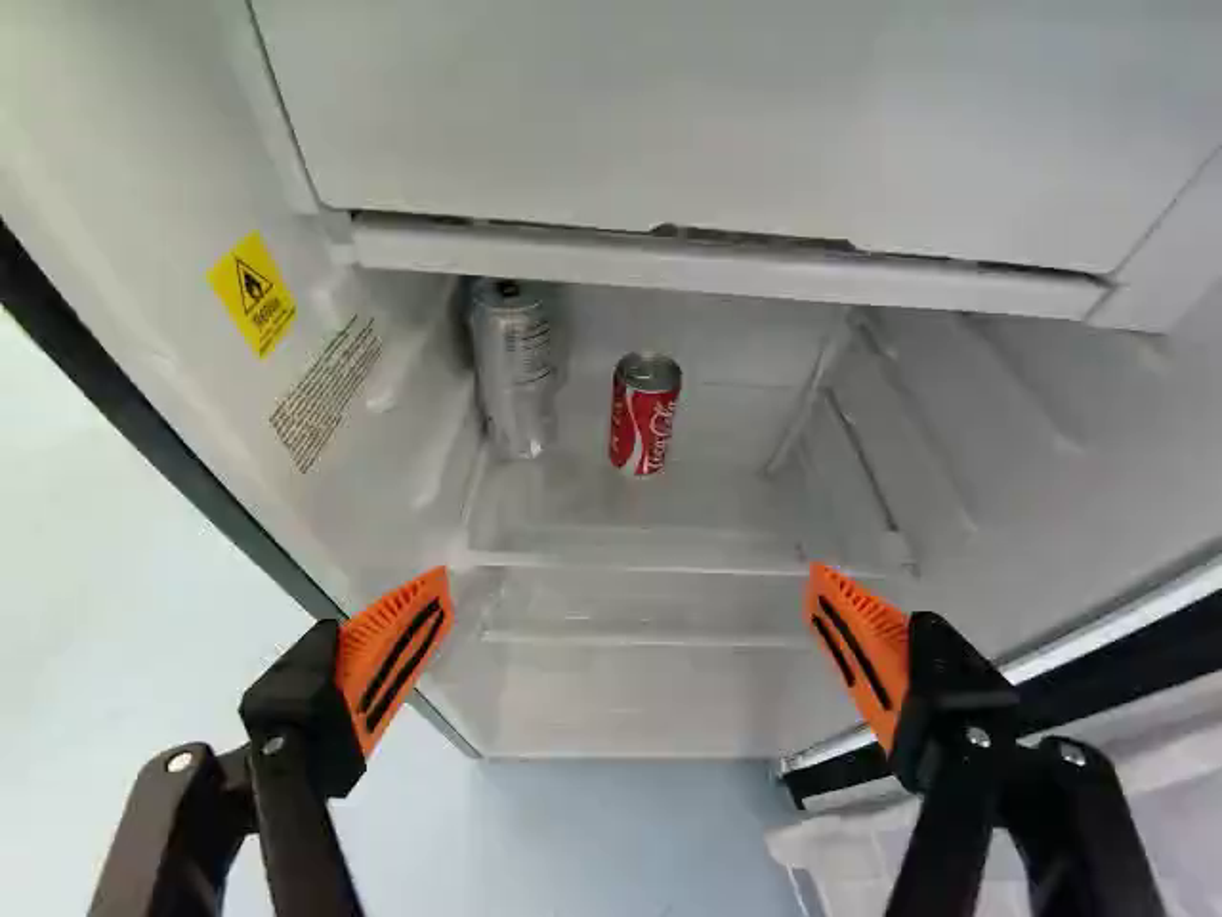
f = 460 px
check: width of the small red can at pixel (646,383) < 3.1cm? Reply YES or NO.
NO
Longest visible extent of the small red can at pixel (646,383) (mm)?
112mm
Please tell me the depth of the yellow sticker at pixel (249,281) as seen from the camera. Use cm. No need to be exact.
15cm
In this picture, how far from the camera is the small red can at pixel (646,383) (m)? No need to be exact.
0.36m
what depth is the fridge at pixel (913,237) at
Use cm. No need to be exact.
18cm
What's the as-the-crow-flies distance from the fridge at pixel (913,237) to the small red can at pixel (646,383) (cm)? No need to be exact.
21cm
